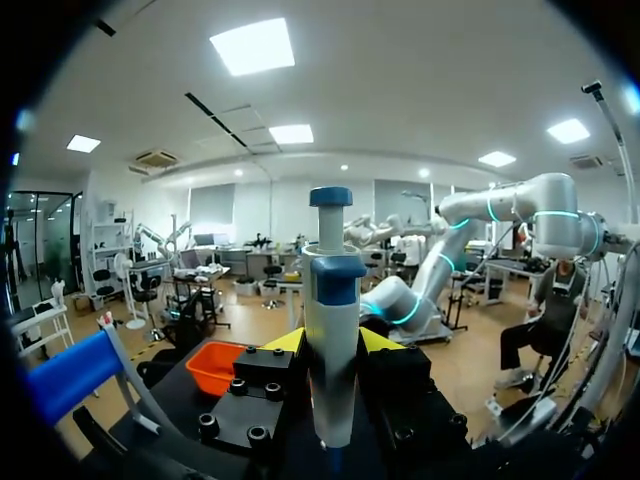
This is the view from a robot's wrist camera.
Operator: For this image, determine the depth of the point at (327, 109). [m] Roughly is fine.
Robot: 2.15
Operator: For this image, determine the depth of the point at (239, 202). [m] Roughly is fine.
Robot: 5.08
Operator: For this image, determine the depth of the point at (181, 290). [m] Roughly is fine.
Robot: 2.33
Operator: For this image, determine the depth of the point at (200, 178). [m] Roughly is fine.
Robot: 4.25
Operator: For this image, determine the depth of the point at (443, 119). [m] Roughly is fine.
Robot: 2.06
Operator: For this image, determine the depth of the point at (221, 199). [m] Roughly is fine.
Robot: 5.08
